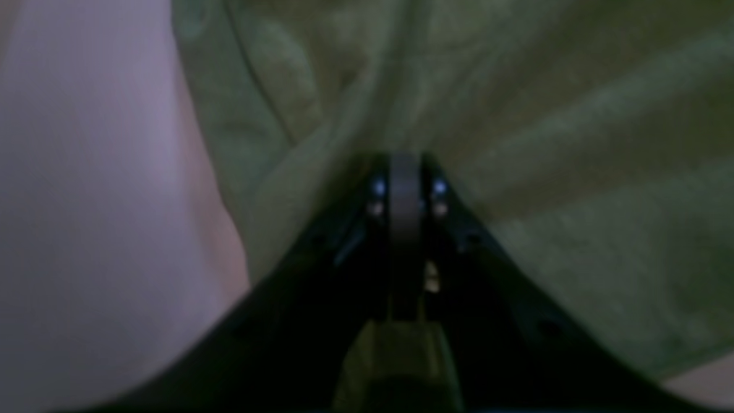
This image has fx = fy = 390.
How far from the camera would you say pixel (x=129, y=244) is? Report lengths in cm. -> The depth is 14 centimeters.
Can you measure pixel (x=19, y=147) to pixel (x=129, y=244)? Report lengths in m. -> roughly 0.06 meters
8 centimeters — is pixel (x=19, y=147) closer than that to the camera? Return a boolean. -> False
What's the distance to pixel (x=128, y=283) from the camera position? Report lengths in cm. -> Around 14 centimeters.
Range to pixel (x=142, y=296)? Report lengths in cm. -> About 14 centimeters.
